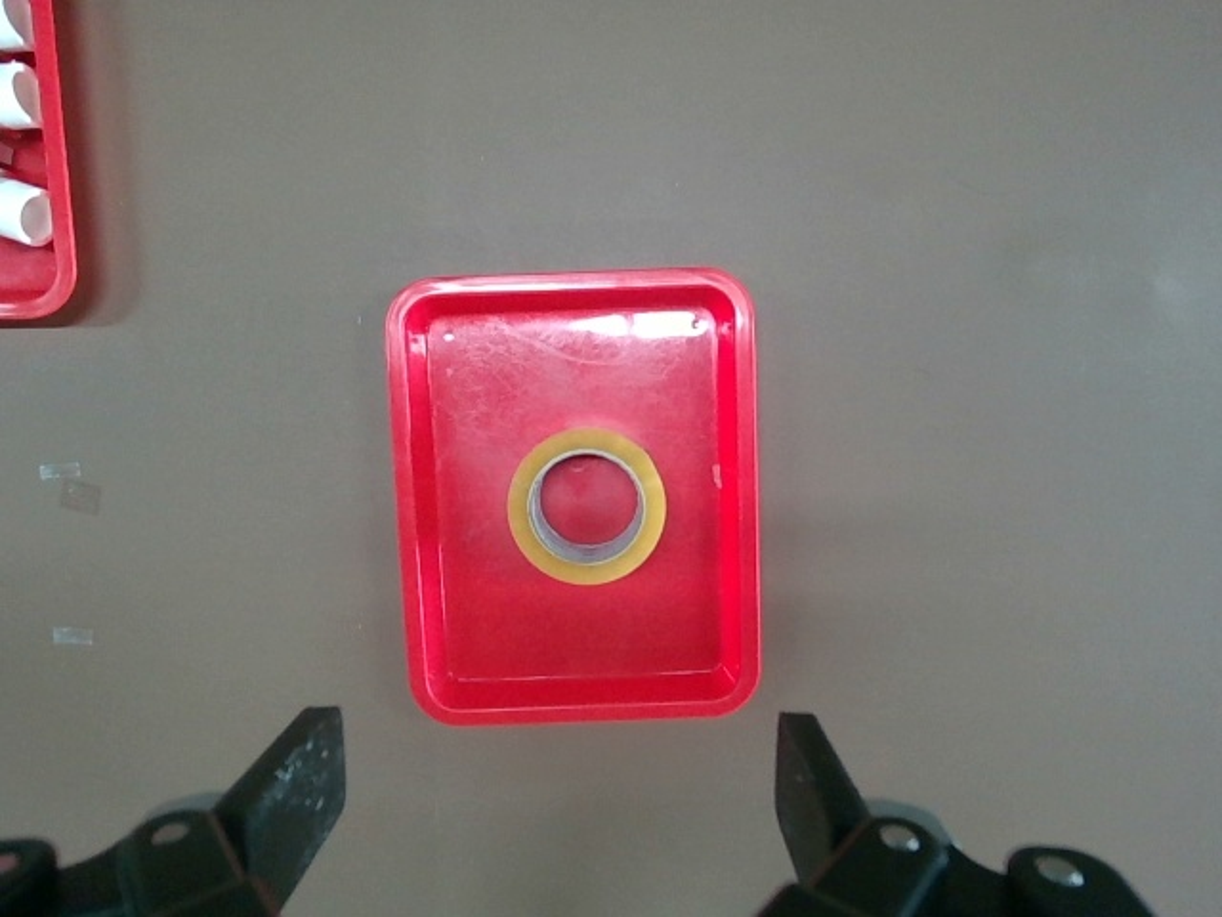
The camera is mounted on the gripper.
Query: Tell me the width of the tray at pixel x=421, y=572 in the real world.
Result: ~26.8 centimeters
Query: So how far away from us is the tray at pixel x=421, y=572 in this picture?
Result: ~55.8 centimeters
